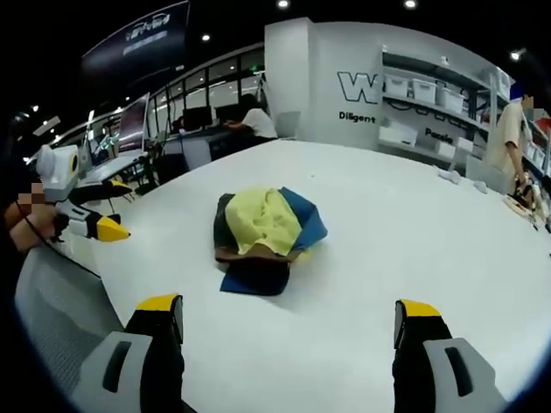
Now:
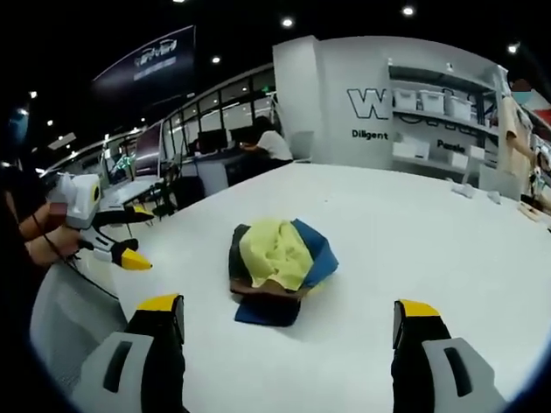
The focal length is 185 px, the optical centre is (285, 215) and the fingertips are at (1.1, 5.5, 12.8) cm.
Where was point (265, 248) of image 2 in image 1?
[252, 216]
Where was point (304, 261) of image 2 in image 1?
[293, 228]
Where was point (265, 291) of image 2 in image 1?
[253, 256]
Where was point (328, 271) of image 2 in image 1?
[318, 237]
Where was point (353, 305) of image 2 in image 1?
[344, 274]
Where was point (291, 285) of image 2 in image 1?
[280, 250]
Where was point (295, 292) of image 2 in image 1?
[284, 257]
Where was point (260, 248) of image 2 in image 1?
[247, 215]
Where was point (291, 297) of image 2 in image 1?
[281, 261]
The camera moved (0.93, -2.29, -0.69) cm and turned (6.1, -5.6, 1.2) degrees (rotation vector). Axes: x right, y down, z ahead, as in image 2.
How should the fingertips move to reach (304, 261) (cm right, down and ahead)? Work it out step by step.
Match in image 1: (293, 228)
Lens distortion: too large to triangulate
Depth ≈ 28.1 cm
Right of the camera = (x - centre x) × depth / focal length = (304 - 285) × 28.1 / 185 = 2.9 cm
Down from the camera = (y - centre y) × depth / focal length = (261 - 215) × 28.1 / 185 = 7.0 cm
Offset = (right, down, depth) - fingertips = (2.9, 7.0, 28.1) - (1.1, 5.5, 12.8) = (1.8, 1.5, 15.3) cm
If I closed now, would that point be between the fingertips? no
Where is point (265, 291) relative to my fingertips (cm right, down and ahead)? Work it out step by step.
Match in image 1: (253, 256)
Lens distortion: too large to triangulate
Depth ≈ 21.0 cm
Right of the camera ≈ -2.5 cm
Down from the camera ≈ 9.2 cm
Offset = (right, down, depth) - fingertips = (-2.5, 9.2, 21.0) - (1.1, 5.5, 12.8) = (-3.6, 3.7, 8.2) cm
If I closed now, would that point be between the fingertips? no
